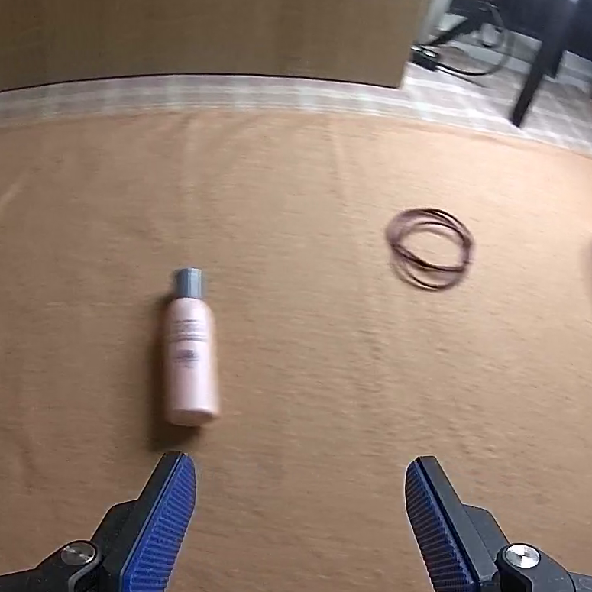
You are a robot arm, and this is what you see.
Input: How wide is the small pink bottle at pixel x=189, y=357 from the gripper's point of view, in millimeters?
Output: 26 millimeters
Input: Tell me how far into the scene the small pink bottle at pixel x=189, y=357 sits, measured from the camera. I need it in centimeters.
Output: 21.8 centimeters
